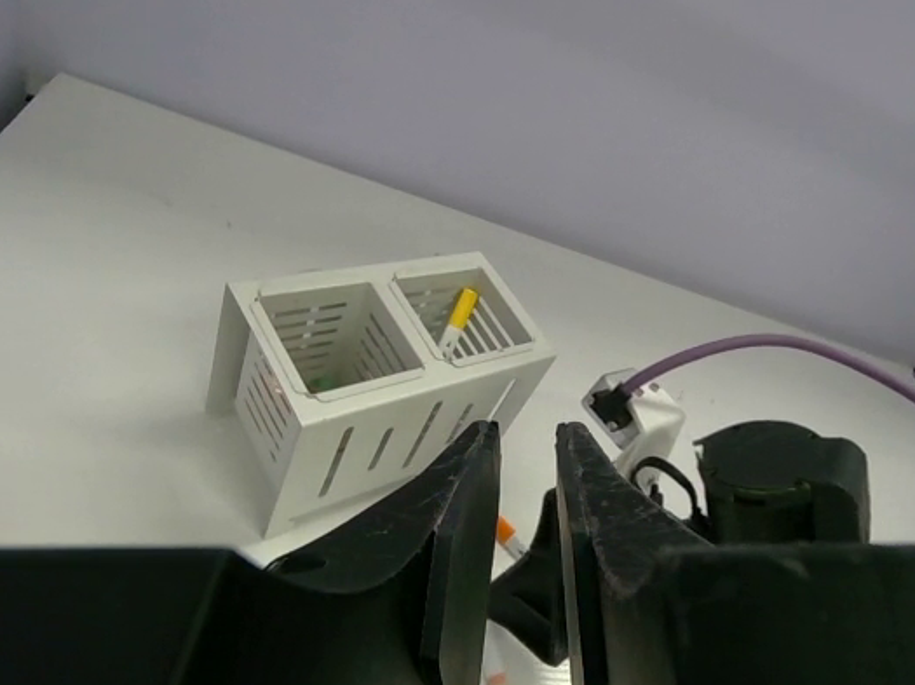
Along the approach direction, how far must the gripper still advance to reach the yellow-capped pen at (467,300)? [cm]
around 27.1 centimetres
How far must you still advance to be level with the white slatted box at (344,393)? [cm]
around 14.2 centimetres
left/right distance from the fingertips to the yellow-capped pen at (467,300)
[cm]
5.6 centimetres left
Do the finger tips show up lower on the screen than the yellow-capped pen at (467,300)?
yes
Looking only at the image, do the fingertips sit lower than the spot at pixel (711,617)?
no
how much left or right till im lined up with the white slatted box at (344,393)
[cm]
10.9 centimetres left
